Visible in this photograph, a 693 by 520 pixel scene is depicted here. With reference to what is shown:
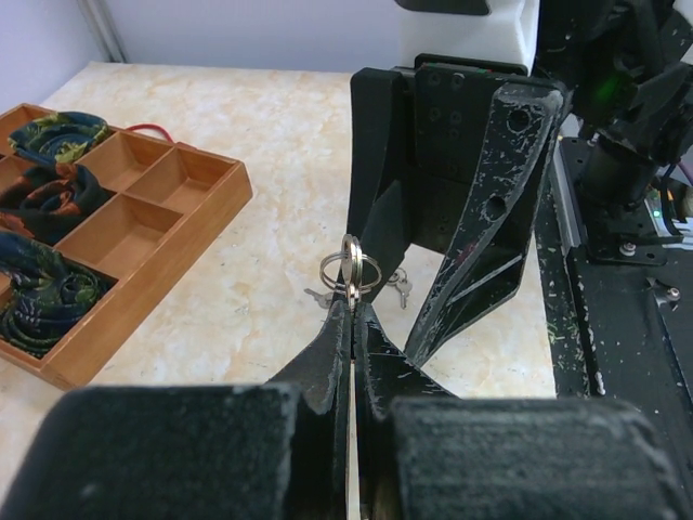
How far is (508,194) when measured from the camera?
0.158m

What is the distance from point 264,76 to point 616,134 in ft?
1.659

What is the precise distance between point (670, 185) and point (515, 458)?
1.834 ft

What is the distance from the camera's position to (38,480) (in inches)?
1.18

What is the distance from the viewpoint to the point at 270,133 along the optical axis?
1.839 feet

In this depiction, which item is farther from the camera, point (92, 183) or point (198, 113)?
point (198, 113)

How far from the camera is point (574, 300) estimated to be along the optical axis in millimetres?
390

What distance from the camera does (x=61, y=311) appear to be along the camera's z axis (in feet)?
1.039

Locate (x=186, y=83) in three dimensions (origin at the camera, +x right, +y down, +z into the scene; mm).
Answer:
(-259, -277, 658)

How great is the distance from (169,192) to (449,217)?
0.370 meters

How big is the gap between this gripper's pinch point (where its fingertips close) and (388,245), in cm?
7.0

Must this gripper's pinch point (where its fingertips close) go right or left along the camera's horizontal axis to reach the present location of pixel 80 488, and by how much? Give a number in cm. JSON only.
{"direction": "left", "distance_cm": 2.0}

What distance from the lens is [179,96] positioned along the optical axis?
63.1 centimetres

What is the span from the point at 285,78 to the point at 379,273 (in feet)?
1.788

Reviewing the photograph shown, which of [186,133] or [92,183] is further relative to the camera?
[186,133]

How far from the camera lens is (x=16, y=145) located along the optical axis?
1.448 feet

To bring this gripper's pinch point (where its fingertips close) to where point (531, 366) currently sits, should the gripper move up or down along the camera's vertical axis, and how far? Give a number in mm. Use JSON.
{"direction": "down", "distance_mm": 66}

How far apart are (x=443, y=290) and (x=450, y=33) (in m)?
0.100

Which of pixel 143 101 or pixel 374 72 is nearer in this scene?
pixel 374 72

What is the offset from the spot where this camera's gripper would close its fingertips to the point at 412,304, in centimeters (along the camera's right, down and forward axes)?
(5.3, 2.0, 23.0)

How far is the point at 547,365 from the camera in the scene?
337 millimetres

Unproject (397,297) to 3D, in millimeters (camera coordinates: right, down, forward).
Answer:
(42, 33, 385)

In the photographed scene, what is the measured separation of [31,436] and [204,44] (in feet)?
2.096

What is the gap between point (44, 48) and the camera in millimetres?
638

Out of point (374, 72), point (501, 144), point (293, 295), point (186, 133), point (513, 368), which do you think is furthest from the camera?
point (186, 133)

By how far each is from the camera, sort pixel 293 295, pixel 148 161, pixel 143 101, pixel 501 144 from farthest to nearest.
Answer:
pixel 143 101 → pixel 148 161 → pixel 293 295 → pixel 501 144

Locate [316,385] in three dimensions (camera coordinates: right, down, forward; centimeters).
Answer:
(-0.7, 2.4, 8.0)
